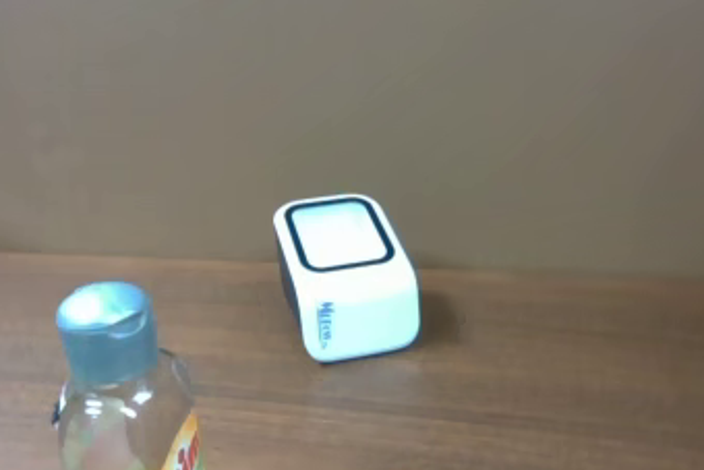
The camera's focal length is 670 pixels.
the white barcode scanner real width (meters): 0.09
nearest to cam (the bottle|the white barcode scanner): bottle
